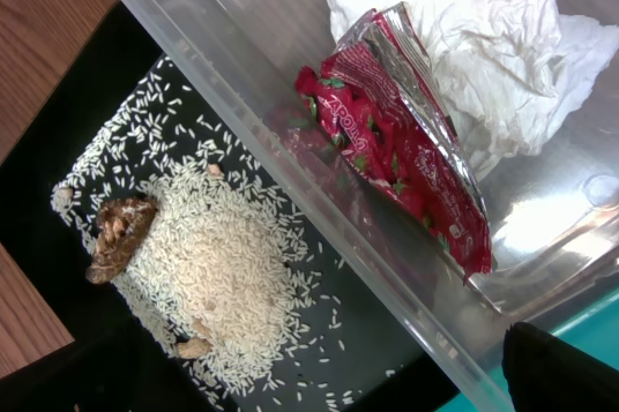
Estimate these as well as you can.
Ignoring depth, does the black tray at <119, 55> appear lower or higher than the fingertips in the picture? In the picture, the black tray at <119, 55> appears higher than the fingertips.
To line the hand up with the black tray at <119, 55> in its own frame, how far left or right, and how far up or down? Move 126 mm left and 54 mm up.
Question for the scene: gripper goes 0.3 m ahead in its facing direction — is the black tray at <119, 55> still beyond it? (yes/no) no
